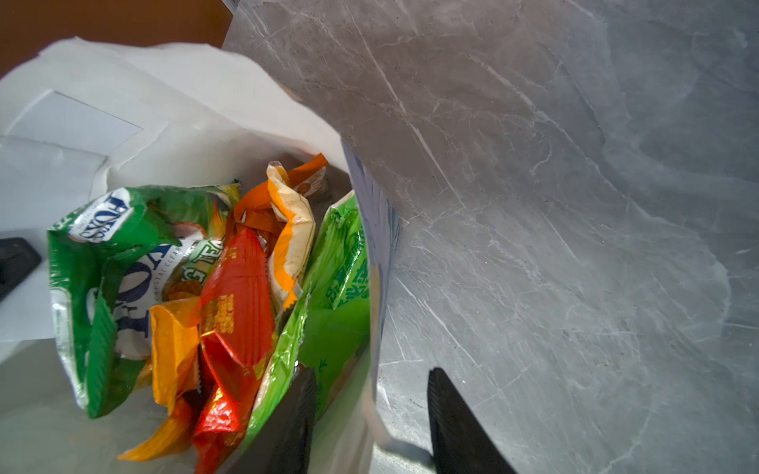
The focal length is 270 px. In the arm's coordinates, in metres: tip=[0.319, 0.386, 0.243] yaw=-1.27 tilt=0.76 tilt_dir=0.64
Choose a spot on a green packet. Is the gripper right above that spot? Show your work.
Green packet: pixel (138, 242)
Spot straight below the gripper: (431, 327)
Offset right in the image ≈ -0.119 m
Offset up in the image ≈ 0.053 m
Image right, in the arm's axes = (cos(yaw), sin(yaw)) = (cos(-1.27), sin(-1.27)) = (0.296, -0.955)
Image up, in the arm's axes = (-sin(yaw), cos(yaw)) = (0.955, 0.296)
Move = offset right × image right + offset up × image up = -0.119 × (0.296, -0.955) + 0.053 × (0.955, 0.296) = (0.015, 0.129) m
New position = tip + move = (0.319, 0.386) + (0.015, 0.129) = (0.334, 0.515) m
Distance to move = √(0.015² + 0.129²) = 0.130 m
Lined up (within 0.02 m)? 0.130 ≥ 0.02, so no
